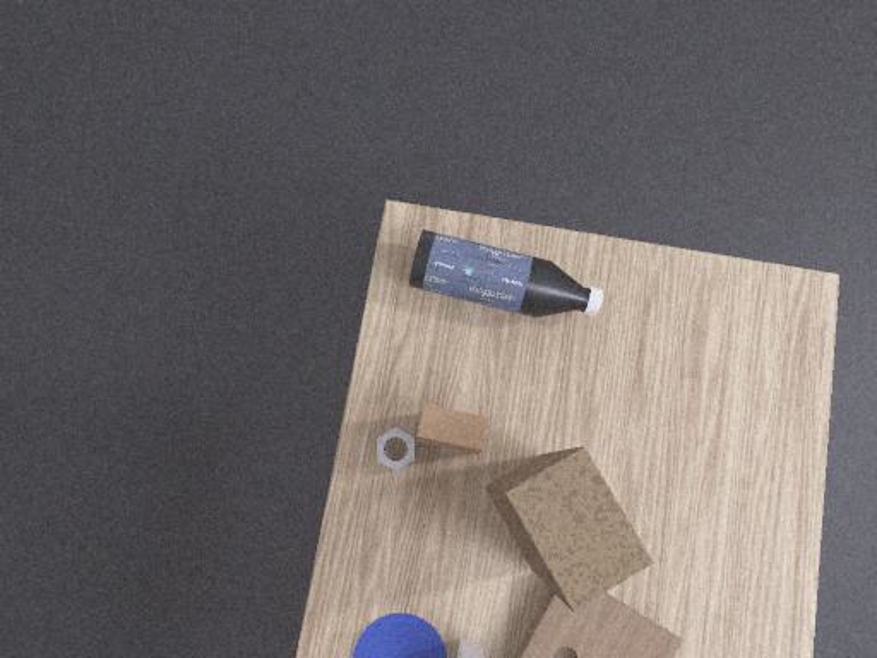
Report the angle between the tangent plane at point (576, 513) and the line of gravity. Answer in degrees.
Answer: 90°
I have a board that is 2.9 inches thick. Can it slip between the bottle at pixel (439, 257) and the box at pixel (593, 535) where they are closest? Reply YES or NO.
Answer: YES
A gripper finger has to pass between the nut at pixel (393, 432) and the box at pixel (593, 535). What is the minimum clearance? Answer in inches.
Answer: 3.1 inches
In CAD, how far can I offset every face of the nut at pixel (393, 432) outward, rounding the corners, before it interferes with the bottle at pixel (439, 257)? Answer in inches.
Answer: 5.8 inches
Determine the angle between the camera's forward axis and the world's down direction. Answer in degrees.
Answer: 11°
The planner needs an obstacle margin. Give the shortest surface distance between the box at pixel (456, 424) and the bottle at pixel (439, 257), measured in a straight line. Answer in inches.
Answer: 4.8 inches
